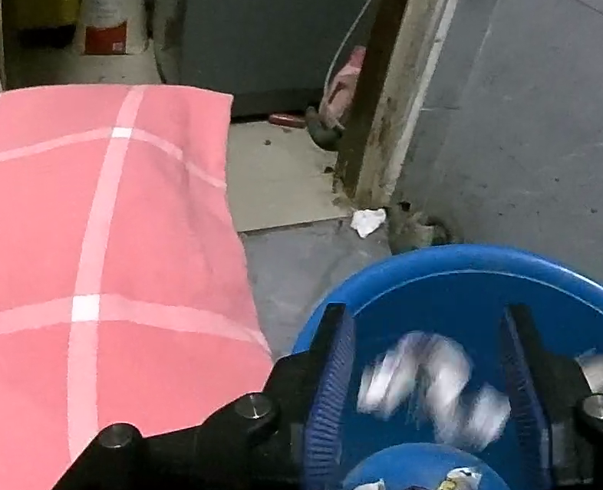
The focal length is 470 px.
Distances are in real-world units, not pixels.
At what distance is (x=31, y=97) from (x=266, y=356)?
22.0cm

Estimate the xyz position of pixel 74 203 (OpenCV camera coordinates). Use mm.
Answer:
(-93, -14, 174)

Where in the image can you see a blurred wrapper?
(432, 388)

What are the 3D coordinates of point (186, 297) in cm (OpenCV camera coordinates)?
(-3.9, 1.8, 15.5)

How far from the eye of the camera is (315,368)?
96 mm

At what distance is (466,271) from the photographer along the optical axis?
0.325 meters

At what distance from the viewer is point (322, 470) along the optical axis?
7.9cm

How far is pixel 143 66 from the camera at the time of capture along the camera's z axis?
4.345 ft

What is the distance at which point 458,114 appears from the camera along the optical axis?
840mm

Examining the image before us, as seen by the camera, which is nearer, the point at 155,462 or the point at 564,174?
the point at 155,462

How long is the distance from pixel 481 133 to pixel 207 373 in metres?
0.783

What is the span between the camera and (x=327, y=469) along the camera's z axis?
3.21 inches

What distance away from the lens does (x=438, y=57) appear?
752 mm

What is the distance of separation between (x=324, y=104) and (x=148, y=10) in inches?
28.97

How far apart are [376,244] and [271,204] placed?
23.2cm

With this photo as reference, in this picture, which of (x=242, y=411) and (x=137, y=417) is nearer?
(x=242, y=411)

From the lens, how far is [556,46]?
1.942 ft

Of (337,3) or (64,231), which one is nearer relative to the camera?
(64,231)

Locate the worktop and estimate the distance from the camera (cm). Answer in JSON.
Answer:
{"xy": [35, 278], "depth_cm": 14.8}
